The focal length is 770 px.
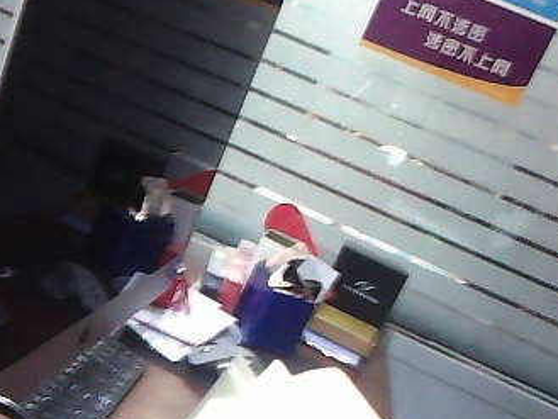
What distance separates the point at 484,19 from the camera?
1.42 m

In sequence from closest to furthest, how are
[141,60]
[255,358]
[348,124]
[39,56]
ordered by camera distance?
1. [39,56]
2. [141,60]
3. [255,358]
4. [348,124]

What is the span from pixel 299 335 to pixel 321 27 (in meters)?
0.59

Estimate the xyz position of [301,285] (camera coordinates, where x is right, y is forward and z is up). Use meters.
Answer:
(0.035, 1.245, -0.123)

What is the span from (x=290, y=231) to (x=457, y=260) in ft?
1.04

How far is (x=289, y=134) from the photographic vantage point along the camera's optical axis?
1.51 metres

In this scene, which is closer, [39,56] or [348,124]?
[39,56]

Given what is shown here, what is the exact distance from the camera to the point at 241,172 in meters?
1.54

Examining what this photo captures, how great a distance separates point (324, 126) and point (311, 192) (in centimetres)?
13.1

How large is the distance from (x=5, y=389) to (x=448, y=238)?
1.03 meters

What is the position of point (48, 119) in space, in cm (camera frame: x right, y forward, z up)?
(-15.5, 50.4, 6.1)

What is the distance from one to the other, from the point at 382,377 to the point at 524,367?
1.208ft

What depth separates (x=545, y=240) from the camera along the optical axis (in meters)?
1.48

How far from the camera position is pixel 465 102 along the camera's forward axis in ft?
4.78

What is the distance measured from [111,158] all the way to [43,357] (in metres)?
0.20

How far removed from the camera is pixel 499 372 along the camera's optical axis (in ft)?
5.00

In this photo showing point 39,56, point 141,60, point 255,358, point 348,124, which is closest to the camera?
point 39,56

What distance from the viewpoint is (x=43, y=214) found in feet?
1.85

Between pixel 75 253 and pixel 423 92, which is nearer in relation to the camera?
pixel 75 253

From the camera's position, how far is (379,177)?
1.50 m

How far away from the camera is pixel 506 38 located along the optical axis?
1.42 meters

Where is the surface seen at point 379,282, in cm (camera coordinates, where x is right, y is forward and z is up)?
(17.6, 139.6, -13.0)
